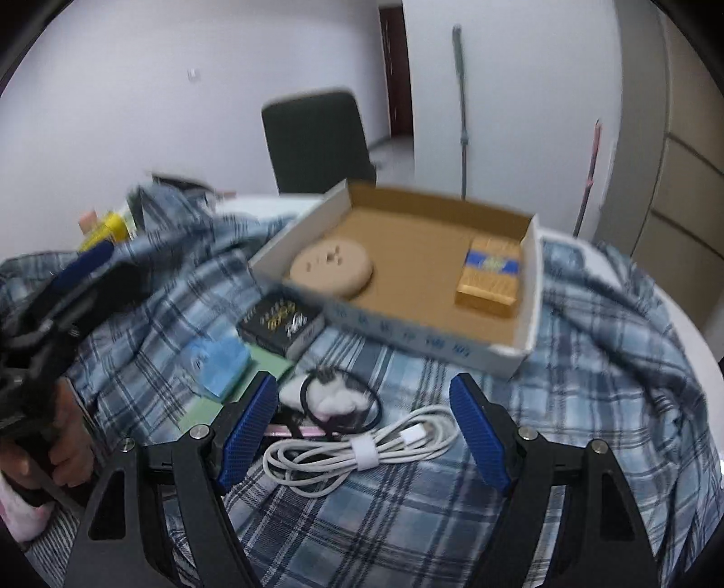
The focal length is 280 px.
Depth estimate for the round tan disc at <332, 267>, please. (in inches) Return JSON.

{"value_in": 10.4}

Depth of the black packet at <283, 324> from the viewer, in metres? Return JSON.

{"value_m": 0.217}

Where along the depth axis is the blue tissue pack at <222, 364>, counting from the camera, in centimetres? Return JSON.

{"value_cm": 16.5}

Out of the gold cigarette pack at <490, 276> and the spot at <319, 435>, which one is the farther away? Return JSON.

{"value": "gold cigarette pack at <490, 276>"}

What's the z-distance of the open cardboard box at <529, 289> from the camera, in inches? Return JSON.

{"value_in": 7.9}

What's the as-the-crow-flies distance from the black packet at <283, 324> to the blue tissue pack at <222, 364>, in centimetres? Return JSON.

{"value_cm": 6.4}

